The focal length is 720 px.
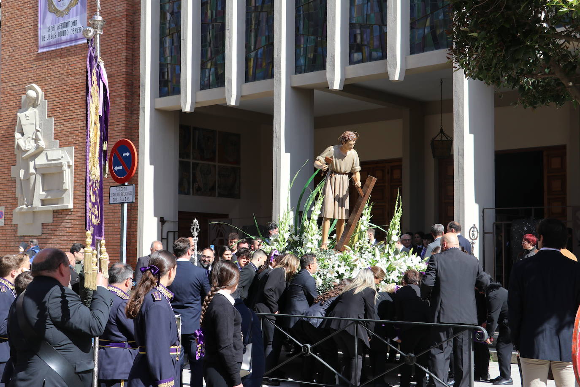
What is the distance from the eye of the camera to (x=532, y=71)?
25.5 feet

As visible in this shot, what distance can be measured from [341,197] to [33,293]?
24.0ft

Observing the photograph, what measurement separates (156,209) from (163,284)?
13171 mm

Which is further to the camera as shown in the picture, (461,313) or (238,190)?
(238,190)

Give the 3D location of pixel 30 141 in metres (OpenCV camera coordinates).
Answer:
(-7.23, -1.45, 20.03)

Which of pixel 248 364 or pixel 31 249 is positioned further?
pixel 31 249

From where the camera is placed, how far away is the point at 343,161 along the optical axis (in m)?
11.4

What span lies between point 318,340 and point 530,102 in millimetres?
3943

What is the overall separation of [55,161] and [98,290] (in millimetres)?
15297

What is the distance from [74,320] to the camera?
463 centimetres

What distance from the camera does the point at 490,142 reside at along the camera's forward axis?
1366cm

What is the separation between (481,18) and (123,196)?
200 inches

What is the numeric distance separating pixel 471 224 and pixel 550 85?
4.75 m

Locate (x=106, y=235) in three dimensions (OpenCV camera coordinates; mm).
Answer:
(-4826, 1105, 18922)

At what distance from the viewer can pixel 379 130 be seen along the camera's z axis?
2119cm

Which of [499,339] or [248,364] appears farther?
[499,339]

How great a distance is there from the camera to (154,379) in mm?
4922

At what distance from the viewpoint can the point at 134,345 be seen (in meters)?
5.97

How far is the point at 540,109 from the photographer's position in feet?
59.0

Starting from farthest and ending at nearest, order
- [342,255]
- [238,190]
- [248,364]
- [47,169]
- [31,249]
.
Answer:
[238,190], [47,169], [31,249], [342,255], [248,364]

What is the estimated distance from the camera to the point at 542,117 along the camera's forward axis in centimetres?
1819

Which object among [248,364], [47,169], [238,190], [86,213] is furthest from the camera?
[238,190]

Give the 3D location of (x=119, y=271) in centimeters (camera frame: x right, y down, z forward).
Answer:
(-144, 65, 605)
